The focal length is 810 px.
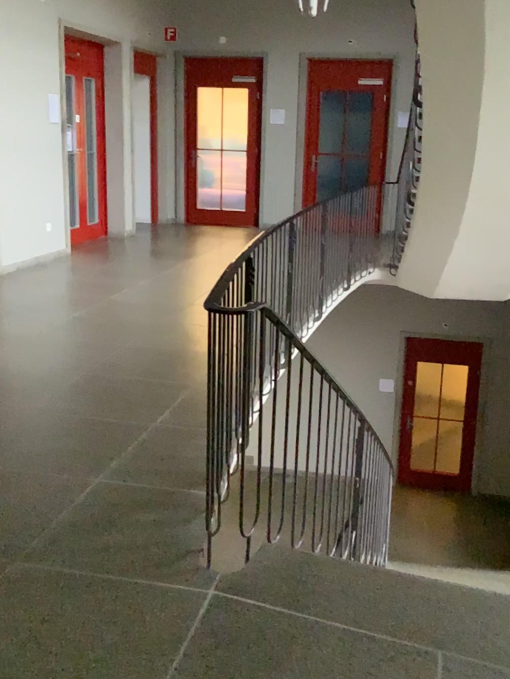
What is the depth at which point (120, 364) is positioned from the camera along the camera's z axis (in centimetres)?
492

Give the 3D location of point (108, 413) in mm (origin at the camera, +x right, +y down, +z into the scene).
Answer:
(-736, 375, 4116)

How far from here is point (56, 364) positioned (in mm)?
4881

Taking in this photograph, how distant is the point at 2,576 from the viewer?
266 cm

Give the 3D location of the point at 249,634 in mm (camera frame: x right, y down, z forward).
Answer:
(-15, 865, 2403)

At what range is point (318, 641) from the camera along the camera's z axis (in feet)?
7.79

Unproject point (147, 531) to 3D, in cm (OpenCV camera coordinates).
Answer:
(-39, 70, 298)

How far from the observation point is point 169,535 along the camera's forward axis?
2960 millimetres

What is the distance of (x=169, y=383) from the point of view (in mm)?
4586

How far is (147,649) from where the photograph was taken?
2322 mm

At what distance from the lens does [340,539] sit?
4.00m

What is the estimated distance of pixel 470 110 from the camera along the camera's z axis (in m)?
4.57
